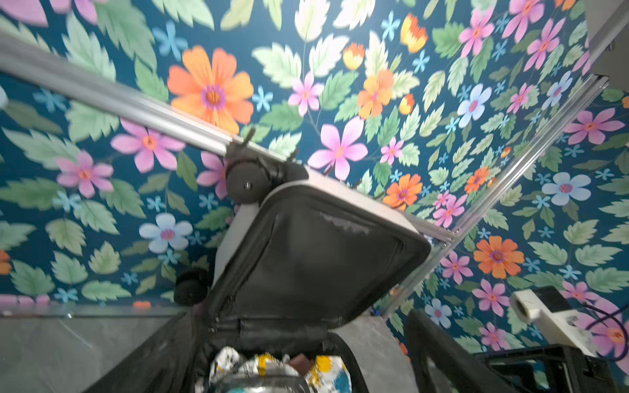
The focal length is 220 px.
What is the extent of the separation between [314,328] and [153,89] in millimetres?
538

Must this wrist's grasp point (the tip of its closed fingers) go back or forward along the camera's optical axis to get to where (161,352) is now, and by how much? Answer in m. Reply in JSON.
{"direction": "back", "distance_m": 0.022}

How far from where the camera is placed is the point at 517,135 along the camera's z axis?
0.637 meters

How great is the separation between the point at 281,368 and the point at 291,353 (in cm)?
6.6

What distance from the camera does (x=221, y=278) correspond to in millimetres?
352

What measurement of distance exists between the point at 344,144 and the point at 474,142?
40.4 cm

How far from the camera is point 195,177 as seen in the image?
0.392 metres

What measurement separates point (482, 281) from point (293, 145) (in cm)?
74.2

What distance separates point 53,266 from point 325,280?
490 mm

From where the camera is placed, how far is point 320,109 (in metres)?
0.396

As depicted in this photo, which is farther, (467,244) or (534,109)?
(467,244)

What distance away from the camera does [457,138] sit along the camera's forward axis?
1.828 feet

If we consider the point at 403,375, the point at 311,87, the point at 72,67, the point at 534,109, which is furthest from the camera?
the point at 403,375

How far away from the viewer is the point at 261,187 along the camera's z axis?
11.99 inches

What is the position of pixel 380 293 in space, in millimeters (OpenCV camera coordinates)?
(181, 205, 505)

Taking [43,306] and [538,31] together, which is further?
[538,31]

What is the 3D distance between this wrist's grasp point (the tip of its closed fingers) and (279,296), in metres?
0.373

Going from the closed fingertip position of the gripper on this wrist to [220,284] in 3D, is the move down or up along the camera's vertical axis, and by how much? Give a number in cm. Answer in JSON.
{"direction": "down", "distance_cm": 7.9}

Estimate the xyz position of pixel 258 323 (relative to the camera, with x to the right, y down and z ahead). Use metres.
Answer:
(-0.088, 0.237, 0.447)

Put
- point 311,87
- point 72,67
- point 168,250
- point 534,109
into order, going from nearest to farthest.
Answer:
1. point 72,67
2. point 311,87
3. point 168,250
4. point 534,109

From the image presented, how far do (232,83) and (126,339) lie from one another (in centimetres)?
47.8

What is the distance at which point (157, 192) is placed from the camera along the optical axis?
38.3cm

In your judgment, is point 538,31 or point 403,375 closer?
point 538,31

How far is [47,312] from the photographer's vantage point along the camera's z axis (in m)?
0.388

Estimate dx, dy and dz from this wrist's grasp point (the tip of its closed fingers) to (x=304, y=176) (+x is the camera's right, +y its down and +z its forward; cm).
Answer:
(0.4, -8.1, 21.5)

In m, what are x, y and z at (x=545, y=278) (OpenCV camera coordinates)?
(0.660, 0.201, 0.592)

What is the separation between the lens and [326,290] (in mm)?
478
